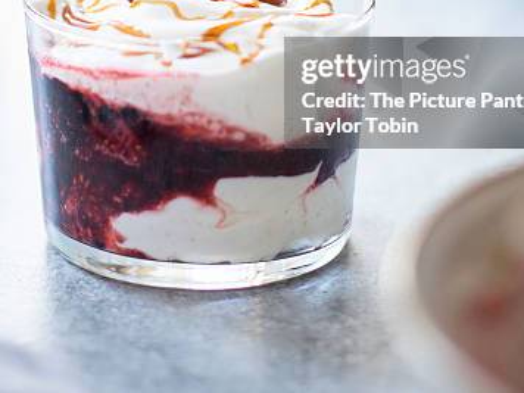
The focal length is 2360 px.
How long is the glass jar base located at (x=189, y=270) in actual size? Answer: 6.6 cm
